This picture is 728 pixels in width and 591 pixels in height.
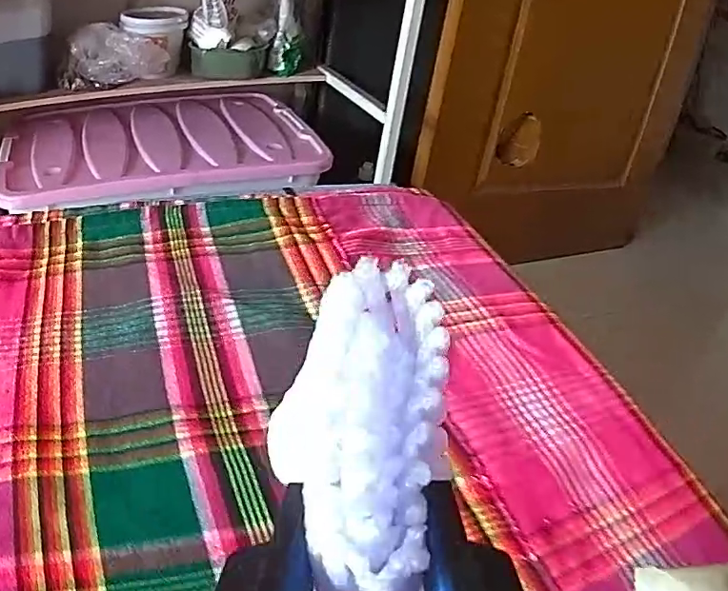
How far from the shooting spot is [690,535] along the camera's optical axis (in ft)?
0.677

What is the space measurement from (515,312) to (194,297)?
0.171 meters

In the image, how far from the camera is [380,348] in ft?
0.365

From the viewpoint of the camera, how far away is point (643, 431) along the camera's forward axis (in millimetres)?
254

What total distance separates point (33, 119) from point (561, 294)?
119.2 cm

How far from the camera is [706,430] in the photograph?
102.2 cm

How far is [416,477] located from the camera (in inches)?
4.03

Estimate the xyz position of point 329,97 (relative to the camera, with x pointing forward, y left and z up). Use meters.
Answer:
(1.150, 0.070, 0.406)

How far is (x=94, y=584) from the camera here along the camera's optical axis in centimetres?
15.8

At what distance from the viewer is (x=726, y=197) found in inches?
91.74

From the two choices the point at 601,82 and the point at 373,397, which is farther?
the point at 601,82

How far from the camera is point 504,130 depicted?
44.43 inches

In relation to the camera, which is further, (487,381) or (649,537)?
(487,381)

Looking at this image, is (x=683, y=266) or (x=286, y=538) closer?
(x=286, y=538)

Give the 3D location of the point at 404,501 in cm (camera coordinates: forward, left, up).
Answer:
(10.0, -0.7, -3.7)

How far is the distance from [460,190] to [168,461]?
1038 mm

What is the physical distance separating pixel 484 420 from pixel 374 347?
0.150m

